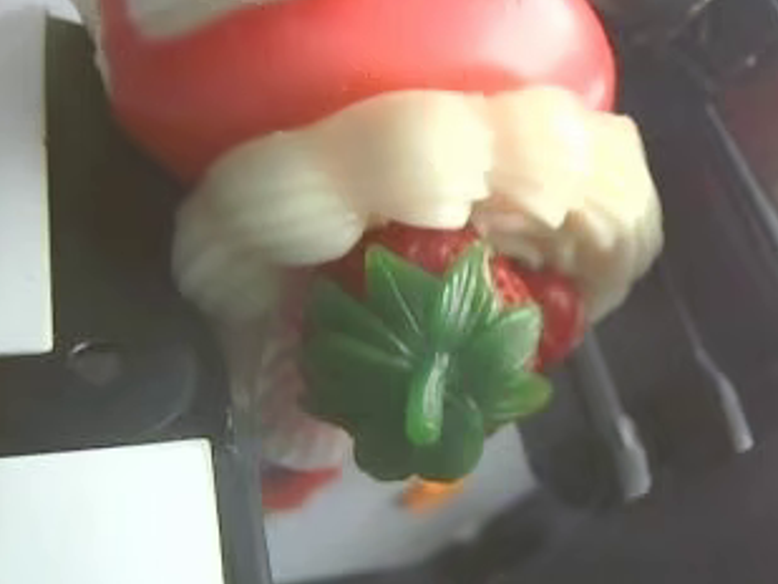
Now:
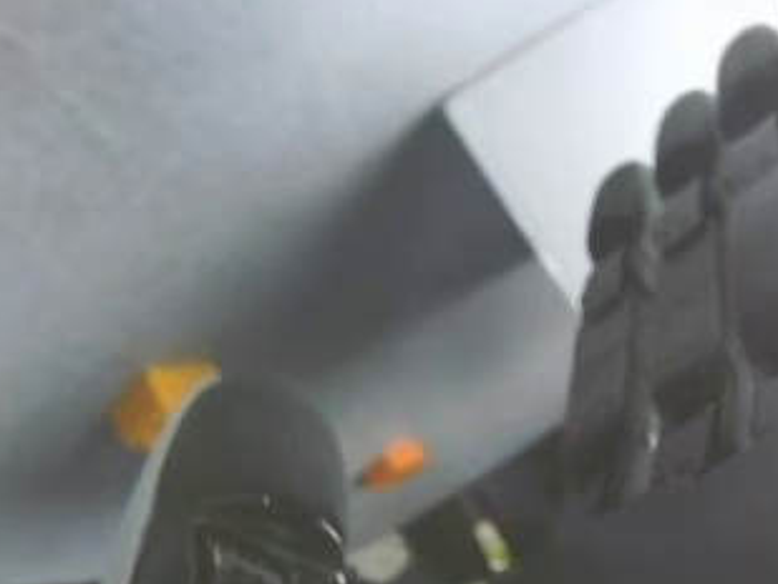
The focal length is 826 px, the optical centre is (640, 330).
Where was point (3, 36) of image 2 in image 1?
out of view
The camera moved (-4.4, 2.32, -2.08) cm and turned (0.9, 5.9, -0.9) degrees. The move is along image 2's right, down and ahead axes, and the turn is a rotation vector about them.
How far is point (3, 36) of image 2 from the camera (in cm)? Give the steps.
In image 1: out of view, so can't triangulate
Estimated depth ≈ 18.3 cm
